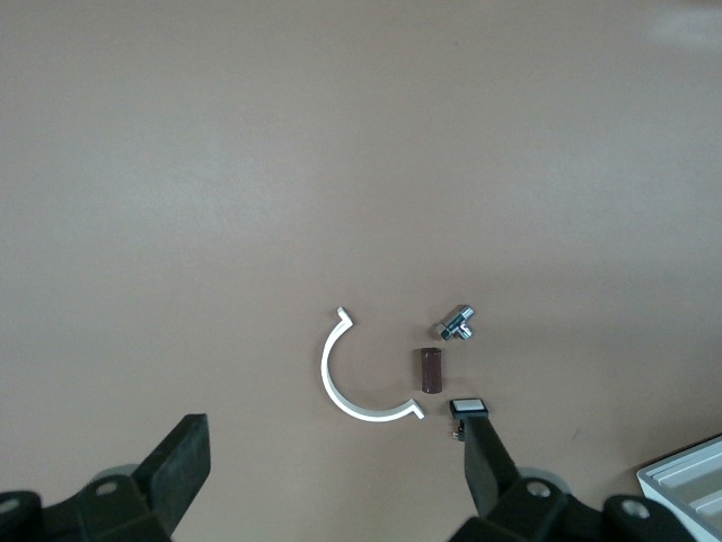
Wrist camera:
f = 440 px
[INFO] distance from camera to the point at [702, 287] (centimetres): 65
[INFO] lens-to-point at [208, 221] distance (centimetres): 61
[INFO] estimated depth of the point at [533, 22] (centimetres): 60
